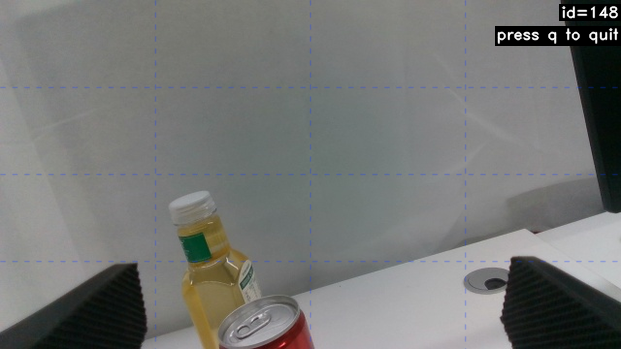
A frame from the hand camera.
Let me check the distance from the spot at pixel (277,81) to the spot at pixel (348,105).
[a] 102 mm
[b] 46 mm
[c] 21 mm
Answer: a
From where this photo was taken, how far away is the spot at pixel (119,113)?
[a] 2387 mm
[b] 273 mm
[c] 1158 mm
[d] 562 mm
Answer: d
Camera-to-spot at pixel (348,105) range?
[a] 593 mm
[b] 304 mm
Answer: a
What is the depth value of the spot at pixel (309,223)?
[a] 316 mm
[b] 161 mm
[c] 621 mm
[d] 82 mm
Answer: c
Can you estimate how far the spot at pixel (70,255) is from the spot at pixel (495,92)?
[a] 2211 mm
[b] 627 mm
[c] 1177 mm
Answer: b
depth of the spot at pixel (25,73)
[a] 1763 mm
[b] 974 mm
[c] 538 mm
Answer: c
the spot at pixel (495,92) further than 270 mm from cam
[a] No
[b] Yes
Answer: b
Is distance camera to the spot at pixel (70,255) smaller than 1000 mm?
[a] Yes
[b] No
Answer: a
